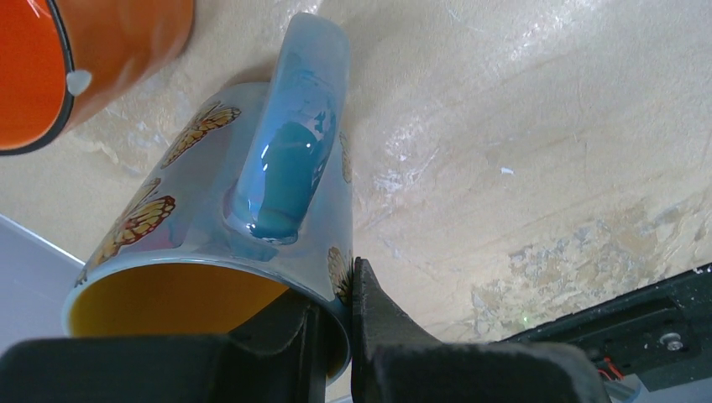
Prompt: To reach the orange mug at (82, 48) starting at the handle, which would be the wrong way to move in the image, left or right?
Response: right

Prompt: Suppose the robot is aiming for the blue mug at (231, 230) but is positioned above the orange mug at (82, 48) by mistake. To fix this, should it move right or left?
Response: right

